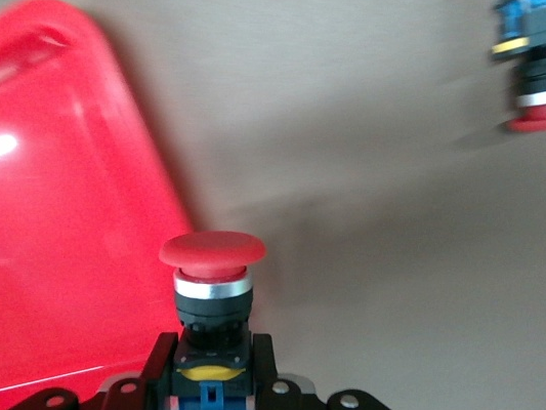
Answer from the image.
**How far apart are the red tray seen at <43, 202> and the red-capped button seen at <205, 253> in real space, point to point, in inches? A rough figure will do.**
7 inches

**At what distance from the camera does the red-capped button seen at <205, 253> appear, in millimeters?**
134 millimeters

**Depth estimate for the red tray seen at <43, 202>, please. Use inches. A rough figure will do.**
11 inches

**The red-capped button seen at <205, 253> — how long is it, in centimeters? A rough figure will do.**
4 centimeters

